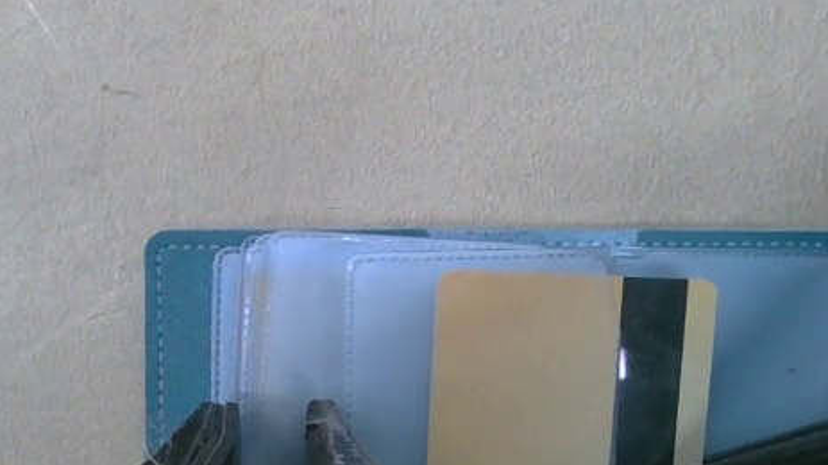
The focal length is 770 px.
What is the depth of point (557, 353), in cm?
15.1
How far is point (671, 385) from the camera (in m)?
0.150
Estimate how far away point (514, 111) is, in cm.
16.0
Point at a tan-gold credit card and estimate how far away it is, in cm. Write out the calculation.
Position in the image: (569, 372)
Edges: (429, 416), (703, 431)
Apparent span = √((703 − 429)² + (431 − 416)²) = 274 px
Physical span ≈ 5.3 cm
Depth = focal length × physical span / apparent span = 770 × 5.3 / 274 = 14.9 cm
